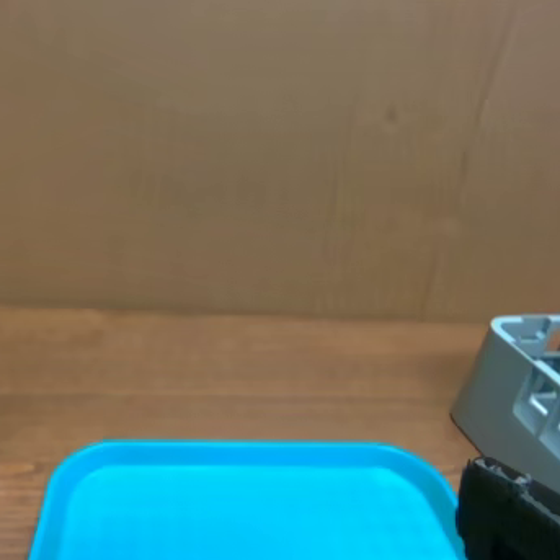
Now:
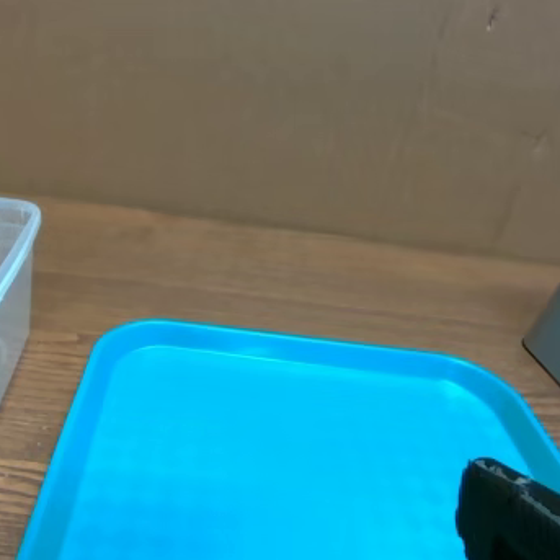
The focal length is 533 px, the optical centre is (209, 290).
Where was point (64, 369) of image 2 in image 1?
[22, 505]
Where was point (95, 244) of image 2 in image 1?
[47, 355]
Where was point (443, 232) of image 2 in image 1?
[374, 303]
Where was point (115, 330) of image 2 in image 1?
[69, 459]
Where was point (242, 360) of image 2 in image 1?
[192, 470]
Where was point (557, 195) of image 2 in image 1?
[471, 261]
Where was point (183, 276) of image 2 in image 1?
[133, 382]
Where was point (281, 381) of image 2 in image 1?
[229, 489]
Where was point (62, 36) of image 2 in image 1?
[1, 160]
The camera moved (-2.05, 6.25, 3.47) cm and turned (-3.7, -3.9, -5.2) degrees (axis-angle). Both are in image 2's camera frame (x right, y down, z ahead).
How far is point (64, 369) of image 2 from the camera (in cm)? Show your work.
Same point in image 1: (22, 505)
Lens distortion: small
Without the rotation = (22, 505) rotated by (3.7, 3.9, 5.2) degrees = (49, 447)
Parallax in y = 447 - 369 = 78 px
Pixels from centre = 447 - 290 = 157 px
Depth = (focal length · move down - pixels from centre · move ahead) / parallax = (533 · 6.25 - 157 · 3.47) / 78 = (3331.25 - 544.79) / 78 = 2786.46 / 78 = 35.7 cm
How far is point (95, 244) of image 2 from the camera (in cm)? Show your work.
Same point in image 1: (47, 355)
Lens distortion: small
Without the rotation = (47, 355) rotated by (3.7, 3.9, 5.2) degrees = (83, 307)
Parallax in y = 307 - 244 = 63 px
Pixels from centre = 307 - 290 = 17 px
Depth = (focal length · move down - pixels from centre · move ahead) / parallax = (533 · 6.25 - 17 · 3.47) / 63 = (3331.25 - 58.99) / 63 = 3272.26 / 63 = 51.9 cm
